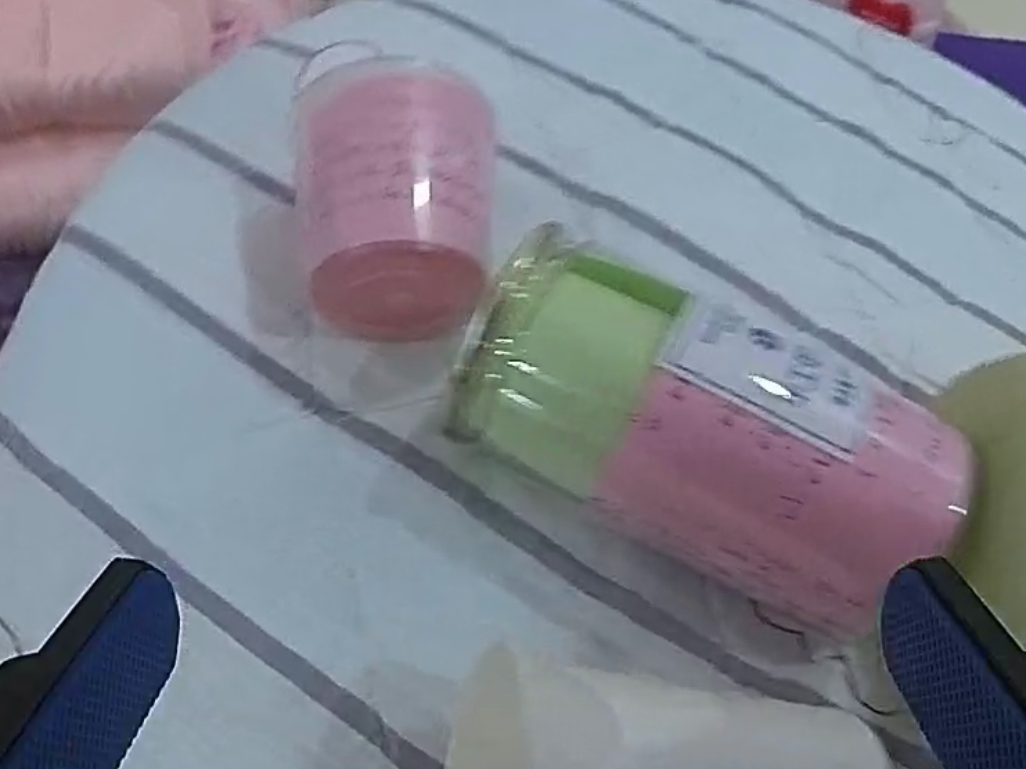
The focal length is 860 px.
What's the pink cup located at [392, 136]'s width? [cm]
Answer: 5.8cm.
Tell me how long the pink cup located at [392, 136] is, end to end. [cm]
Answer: 8.6cm.
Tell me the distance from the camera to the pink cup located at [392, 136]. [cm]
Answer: 24.2cm.
